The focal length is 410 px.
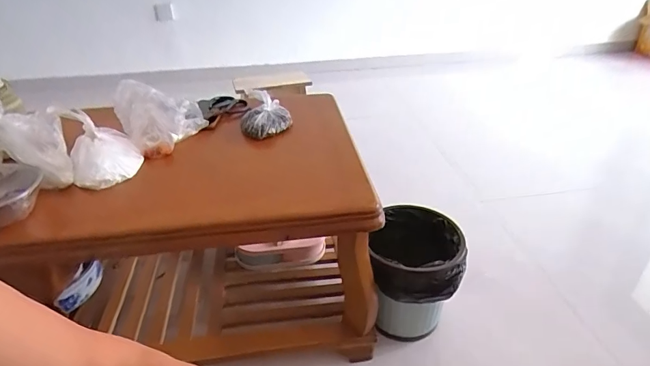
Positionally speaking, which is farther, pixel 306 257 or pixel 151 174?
pixel 306 257

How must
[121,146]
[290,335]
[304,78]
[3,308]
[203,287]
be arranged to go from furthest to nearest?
[304,78]
[203,287]
[290,335]
[121,146]
[3,308]

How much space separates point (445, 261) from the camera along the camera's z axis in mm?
839

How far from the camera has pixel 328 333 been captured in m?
0.93

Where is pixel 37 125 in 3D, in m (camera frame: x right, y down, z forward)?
(-0.516, -0.104, 0.743)

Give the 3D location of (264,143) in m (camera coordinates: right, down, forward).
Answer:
(-0.134, -0.087, 0.919)

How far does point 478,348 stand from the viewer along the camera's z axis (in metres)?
0.99

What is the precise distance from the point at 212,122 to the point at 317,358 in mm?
597

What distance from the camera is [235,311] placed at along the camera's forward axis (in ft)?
3.31

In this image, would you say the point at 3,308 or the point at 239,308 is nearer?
the point at 3,308

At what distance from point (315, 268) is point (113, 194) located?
0.52 meters

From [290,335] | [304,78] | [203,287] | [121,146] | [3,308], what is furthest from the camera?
[304,78]

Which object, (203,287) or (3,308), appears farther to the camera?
(203,287)

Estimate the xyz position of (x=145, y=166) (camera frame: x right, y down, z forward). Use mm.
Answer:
(-362, -32, 832)

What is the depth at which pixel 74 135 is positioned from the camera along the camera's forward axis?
2.517ft

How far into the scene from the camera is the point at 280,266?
1082 millimetres

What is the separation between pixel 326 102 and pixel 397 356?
63.2 centimetres

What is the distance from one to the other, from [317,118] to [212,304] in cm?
53.0

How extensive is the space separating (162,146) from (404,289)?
577 mm

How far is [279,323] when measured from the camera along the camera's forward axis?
37.92 inches

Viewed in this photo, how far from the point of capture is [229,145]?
0.92m

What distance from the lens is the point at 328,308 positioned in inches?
38.66

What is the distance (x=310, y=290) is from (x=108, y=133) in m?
0.57
